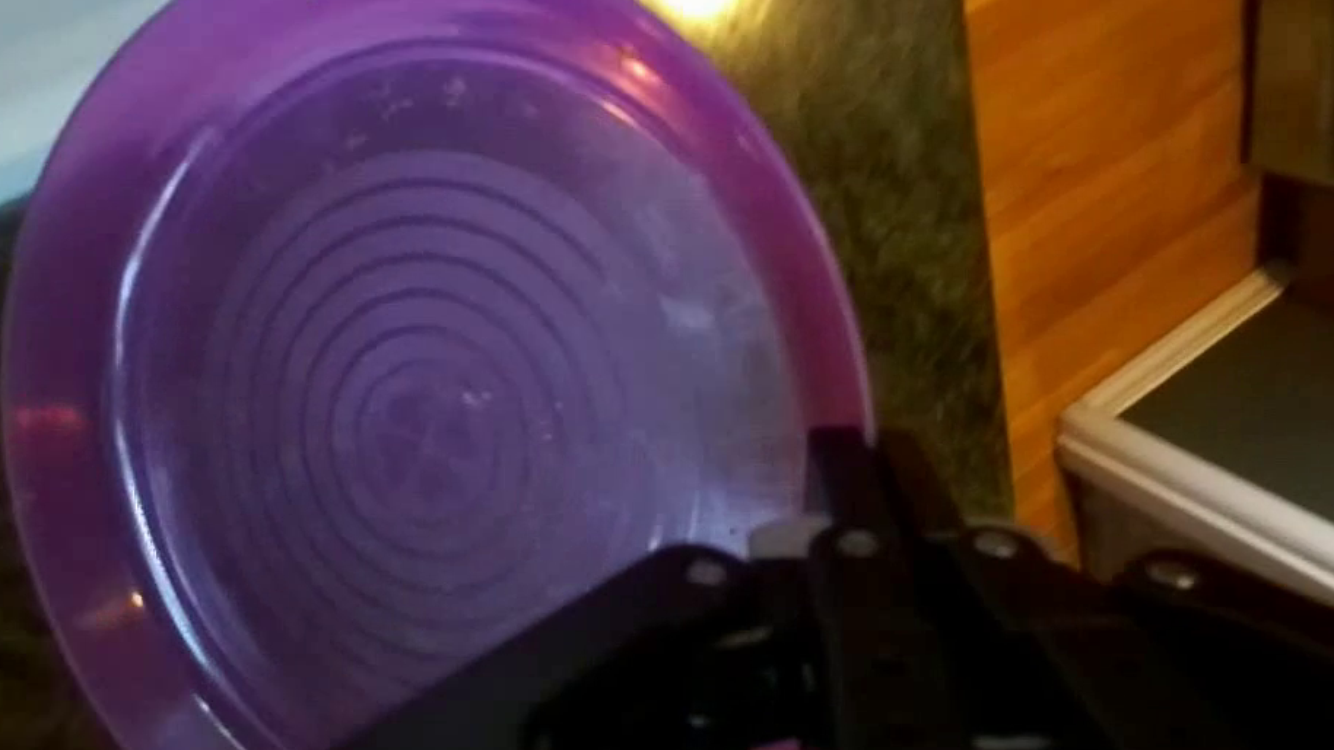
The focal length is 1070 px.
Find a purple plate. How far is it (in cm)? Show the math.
Position in the image: (432, 358)
Edges: (25, 552), (734, 93)
Size in pixels = √((734 - 25)² + (552 - 93)²) = 845 px
Real size ≈ 14.5 cm
Depth = focal length · real size / size in pixels = 1070 · 14.5 / 845 = 18.4 cm
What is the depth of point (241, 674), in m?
0.196
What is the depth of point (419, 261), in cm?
19.4
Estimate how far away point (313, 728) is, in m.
0.199
